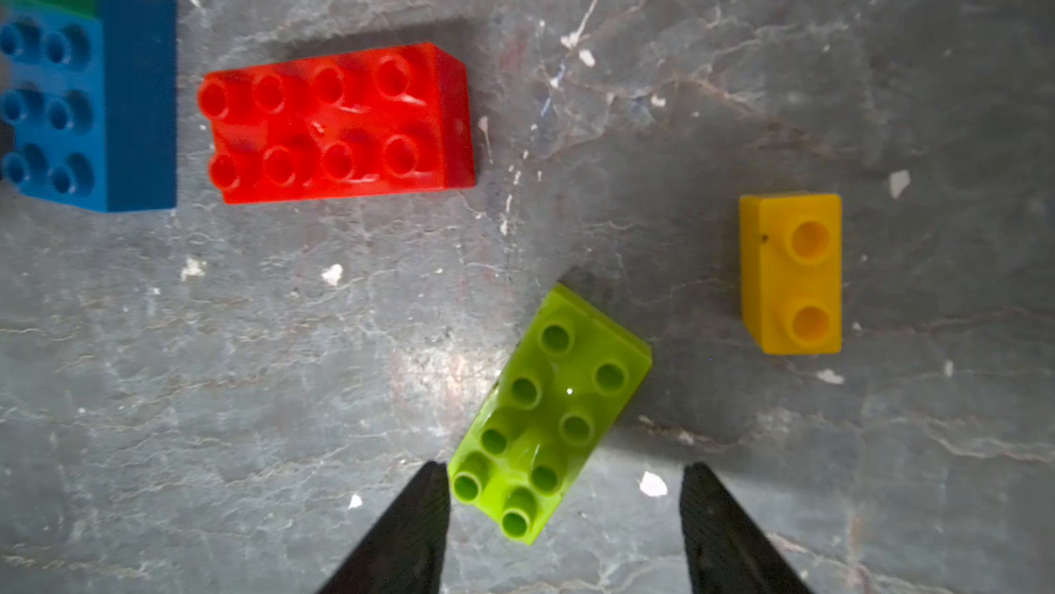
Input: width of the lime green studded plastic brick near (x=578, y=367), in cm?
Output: ~2.9 centimetres
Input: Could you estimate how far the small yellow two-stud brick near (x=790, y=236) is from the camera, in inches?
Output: ~3.3 inches
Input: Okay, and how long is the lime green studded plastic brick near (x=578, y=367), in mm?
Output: ~61 millimetres
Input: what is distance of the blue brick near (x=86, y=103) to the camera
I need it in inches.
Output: ~4.4 inches
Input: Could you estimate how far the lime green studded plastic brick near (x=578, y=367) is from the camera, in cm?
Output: ~10.6 centimetres
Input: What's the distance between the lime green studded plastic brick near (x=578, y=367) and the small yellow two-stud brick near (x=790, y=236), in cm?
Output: ~5.6 centimetres
